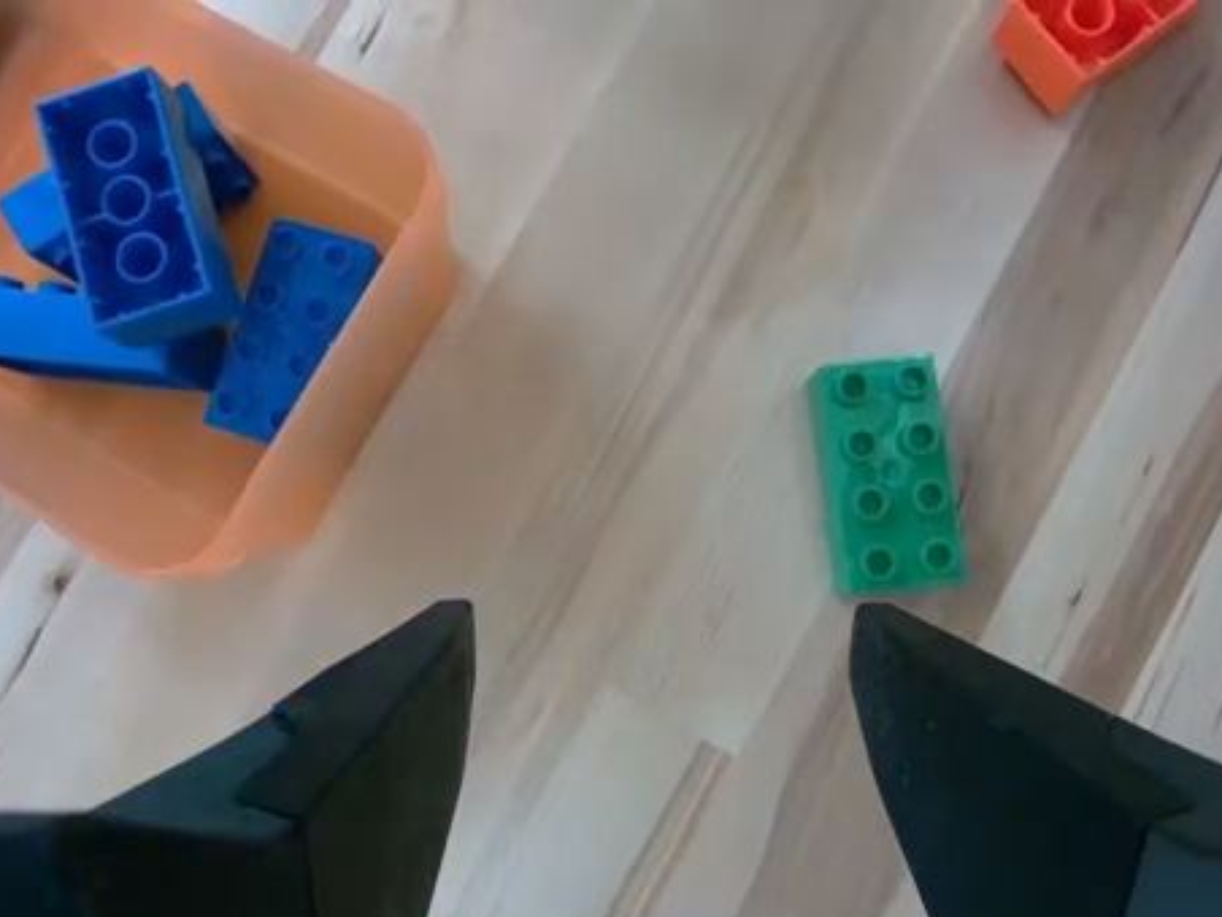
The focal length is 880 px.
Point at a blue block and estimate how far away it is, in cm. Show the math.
Position in the image: (317, 266)
Edges: (255, 438), (329, 232)
Size in pixels = sqrt((329 - 255)**2 + (438 - 232)**2) = 219 px
Physical size ~ 6.2 cm
Distance = focal length * physical size / size in pixels = 880 * 6.2 / 219 = 24.9 cm
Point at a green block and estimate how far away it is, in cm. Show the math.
Position in the image: (882, 447)
Edges: (872, 363), (901, 591)
Size in pixels = sqrt((901 - 872)**2 + (591 - 363)**2) = 230 px
Physical size ~ 6.2 cm
Distance = focal length * physical size / size in pixels = 880 * 6.2 / 230 = 23.7 cm
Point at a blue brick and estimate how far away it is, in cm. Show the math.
Position in the image: (133, 185)
Edges: (99, 84), (175, 335)
Size in pixels = sqrt((175 - 99)**2 + (335 - 84)**2) = 262 px
Physical size ~ 6.8 cm
Distance = focal length * physical size / size in pixels = 880 * 6.8 / 262 = 22.8 cm
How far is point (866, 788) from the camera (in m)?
0.250
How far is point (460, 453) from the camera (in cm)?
26.5
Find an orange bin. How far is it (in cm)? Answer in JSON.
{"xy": [163, 490], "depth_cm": 26.7}
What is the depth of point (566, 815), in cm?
25.4
